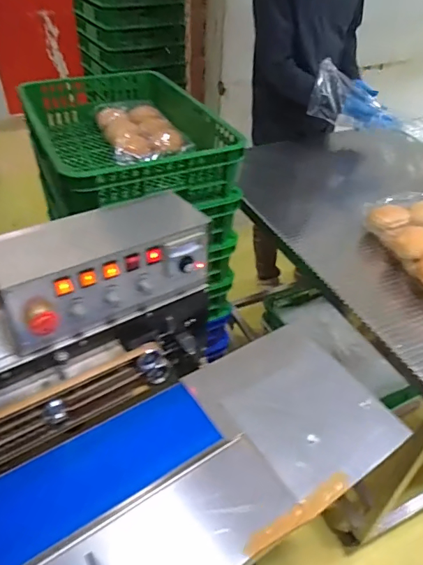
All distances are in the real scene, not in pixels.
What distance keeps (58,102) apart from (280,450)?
114.7 centimetres

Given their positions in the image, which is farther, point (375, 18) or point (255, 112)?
point (375, 18)

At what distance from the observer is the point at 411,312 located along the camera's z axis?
98.1 centimetres

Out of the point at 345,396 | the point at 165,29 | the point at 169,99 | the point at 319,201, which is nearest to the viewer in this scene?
the point at 345,396

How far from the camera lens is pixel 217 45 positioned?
193.7 cm

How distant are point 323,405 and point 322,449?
0.085m

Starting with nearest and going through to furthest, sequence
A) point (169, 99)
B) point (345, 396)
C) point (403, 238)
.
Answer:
point (345, 396) < point (403, 238) < point (169, 99)

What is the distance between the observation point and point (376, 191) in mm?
1657

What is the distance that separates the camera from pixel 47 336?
682 mm

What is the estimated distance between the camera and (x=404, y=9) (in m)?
2.157

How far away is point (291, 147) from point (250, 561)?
1.397 m

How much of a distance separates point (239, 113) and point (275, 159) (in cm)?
53.7

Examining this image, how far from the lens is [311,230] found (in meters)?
1.805

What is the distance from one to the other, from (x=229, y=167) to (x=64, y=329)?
20.99 inches

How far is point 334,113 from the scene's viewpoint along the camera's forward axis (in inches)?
53.53

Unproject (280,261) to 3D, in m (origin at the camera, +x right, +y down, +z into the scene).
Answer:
(0.342, -0.103, 2.187)

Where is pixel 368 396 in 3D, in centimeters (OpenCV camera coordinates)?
(29.2, 21.1, 81.8)

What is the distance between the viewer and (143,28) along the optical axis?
200.1cm

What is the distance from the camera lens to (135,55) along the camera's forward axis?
2.057 m

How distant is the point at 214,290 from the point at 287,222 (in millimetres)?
753

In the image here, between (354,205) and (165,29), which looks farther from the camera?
(165,29)

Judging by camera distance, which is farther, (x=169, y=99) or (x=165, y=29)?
(x=165, y=29)

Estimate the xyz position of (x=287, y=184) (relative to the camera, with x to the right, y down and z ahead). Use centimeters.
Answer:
(30.1, -38.8, 174.8)
